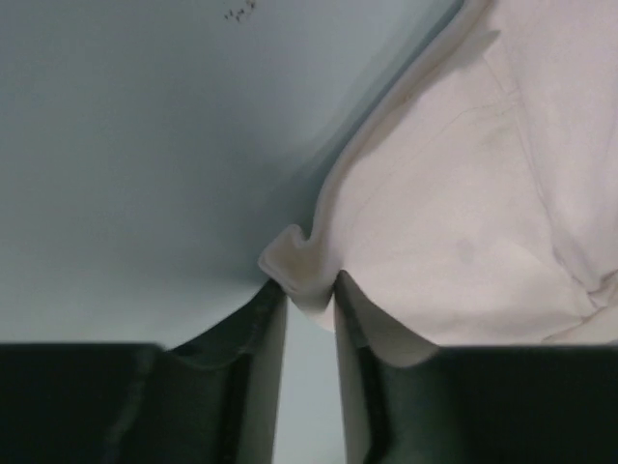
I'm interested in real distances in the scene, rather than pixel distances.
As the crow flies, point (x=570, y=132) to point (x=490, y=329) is 15.5 cm.
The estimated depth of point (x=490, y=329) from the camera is 28.3 cm.
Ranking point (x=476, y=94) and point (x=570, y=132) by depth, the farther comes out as point (x=570, y=132).
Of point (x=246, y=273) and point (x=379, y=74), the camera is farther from point (x=246, y=273).
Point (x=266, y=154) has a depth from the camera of 11.1 cm.
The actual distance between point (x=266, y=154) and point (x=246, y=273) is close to 4.6 cm.
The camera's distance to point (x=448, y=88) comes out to 13.4 cm.
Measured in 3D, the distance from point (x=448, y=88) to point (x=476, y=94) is 1.7 cm.
